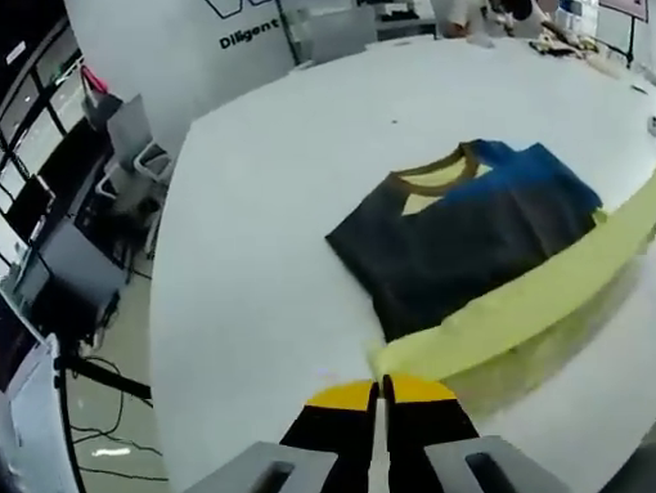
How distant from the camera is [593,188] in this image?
24.6 cm

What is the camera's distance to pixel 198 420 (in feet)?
0.747

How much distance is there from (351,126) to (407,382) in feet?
1.513

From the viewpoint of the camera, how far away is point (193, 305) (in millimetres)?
321

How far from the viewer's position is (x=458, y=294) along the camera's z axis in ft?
0.745

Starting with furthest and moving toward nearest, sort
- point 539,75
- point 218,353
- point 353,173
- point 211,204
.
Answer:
point 539,75
point 211,204
point 353,173
point 218,353

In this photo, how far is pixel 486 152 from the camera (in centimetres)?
32.2

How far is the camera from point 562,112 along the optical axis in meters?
0.366

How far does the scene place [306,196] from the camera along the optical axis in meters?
0.378

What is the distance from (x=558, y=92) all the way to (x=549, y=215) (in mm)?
515

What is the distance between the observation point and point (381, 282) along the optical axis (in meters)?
0.248

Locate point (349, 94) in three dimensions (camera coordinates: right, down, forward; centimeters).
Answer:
(3.9, -35.7, 57.1)

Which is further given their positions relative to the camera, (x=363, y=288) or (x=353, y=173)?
(x=353, y=173)

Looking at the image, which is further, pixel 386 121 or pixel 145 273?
pixel 145 273

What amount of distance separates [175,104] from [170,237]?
226.9 cm

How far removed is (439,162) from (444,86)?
0.317m

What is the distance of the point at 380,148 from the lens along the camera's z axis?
401mm

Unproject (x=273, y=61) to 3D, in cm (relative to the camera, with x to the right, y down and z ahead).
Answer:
(-55.1, -165.9, 202.3)

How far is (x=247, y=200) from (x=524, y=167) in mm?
410

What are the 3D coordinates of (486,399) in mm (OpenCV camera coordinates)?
(125, 126, 169)

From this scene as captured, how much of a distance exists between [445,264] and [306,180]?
0.789 feet

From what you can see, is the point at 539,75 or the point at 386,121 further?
the point at 539,75

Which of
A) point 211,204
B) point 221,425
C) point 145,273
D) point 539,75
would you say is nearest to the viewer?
point 221,425
